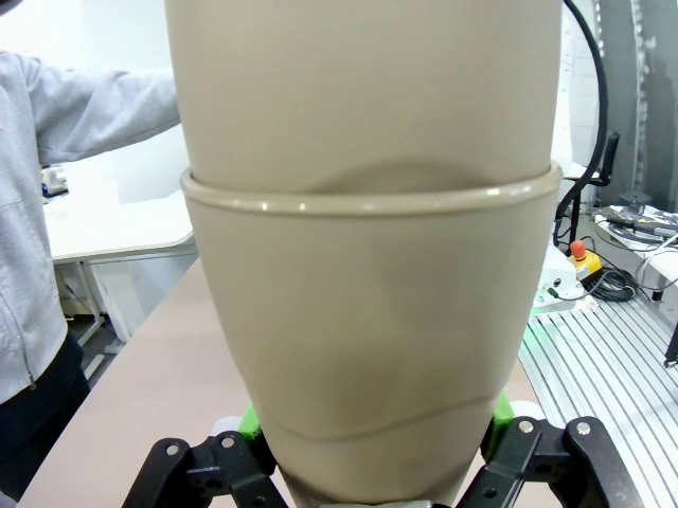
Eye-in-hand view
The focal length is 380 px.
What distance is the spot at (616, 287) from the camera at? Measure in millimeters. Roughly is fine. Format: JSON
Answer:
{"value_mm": 790}
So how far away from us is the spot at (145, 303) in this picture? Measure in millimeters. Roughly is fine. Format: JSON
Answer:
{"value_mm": 1995}
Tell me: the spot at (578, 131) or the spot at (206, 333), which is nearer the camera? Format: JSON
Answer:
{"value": "spot at (206, 333)"}
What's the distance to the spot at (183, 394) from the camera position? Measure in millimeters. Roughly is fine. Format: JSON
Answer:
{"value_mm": 458}
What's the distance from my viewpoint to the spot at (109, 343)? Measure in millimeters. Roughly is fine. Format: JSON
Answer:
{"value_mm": 2136}
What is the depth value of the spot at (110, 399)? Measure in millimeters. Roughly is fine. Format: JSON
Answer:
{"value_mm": 447}
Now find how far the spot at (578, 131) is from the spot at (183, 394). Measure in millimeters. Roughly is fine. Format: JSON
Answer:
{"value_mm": 4020}
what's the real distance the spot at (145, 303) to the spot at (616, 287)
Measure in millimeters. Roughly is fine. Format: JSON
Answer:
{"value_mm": 2173}
